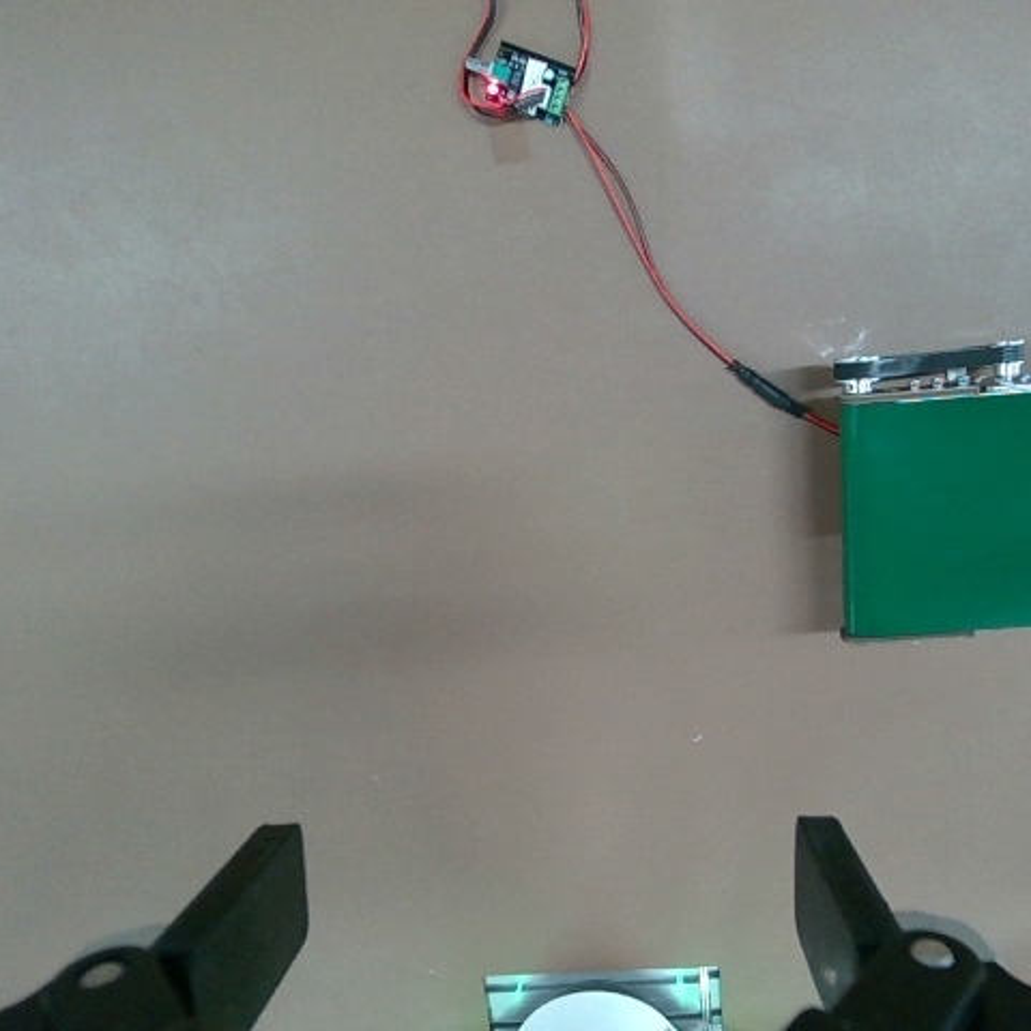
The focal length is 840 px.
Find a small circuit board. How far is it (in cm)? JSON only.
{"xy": [531, 84], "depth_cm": 50.5}
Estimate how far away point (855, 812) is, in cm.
63.9
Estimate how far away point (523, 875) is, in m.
0.66
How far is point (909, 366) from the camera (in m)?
0.50
